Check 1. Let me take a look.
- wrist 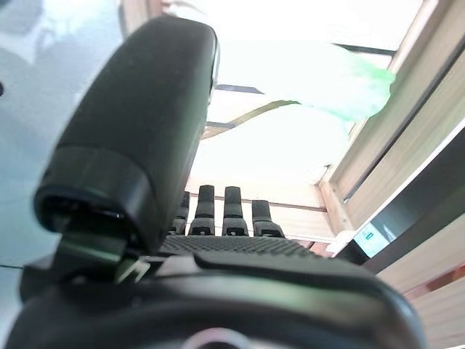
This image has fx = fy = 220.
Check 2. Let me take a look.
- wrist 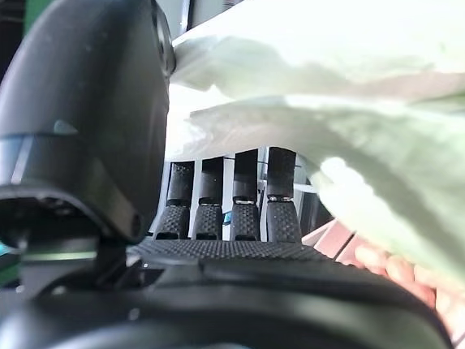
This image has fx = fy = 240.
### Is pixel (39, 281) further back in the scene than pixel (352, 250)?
no

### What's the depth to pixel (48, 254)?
About 4.5 centimetres.

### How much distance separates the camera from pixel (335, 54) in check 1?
Estimated at 25.9 centimetres.

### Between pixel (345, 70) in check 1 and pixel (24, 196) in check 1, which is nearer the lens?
Pixel (345, 70) in check 1 is closest.

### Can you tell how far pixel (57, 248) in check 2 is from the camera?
It's 4.5 centimetres away.

